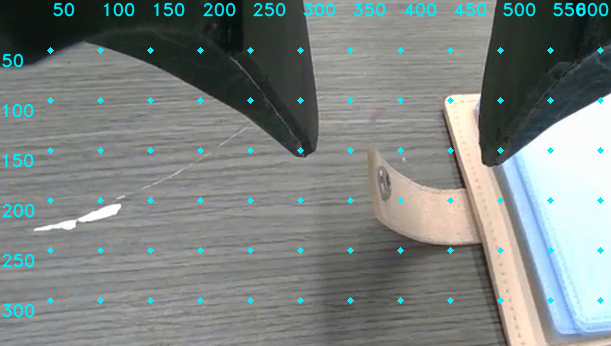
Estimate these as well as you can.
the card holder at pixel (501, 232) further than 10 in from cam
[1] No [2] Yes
1
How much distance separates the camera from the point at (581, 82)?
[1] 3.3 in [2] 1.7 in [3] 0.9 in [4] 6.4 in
1
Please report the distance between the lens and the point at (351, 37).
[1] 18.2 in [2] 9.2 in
2
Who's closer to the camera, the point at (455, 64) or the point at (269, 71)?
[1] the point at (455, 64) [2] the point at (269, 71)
2
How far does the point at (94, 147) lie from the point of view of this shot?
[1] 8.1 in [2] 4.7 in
1
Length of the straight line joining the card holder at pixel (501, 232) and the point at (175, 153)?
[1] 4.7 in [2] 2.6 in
1
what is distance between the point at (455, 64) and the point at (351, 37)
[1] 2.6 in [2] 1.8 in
2
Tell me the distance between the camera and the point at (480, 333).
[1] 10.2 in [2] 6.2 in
2
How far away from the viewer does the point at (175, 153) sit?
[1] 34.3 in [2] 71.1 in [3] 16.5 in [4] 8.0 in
4
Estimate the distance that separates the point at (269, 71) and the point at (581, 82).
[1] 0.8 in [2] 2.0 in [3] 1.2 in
2
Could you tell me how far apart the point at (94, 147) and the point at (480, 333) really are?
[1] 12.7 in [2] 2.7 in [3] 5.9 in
3
